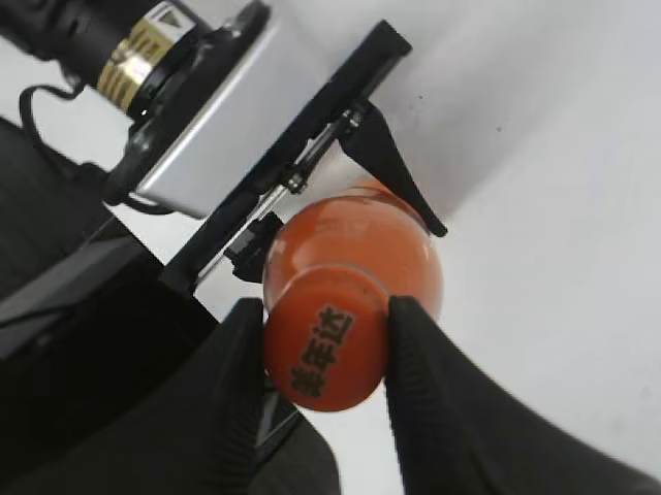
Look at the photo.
I want to know how far the cap at column 321, row 353 is from the camera.
0.112 m.

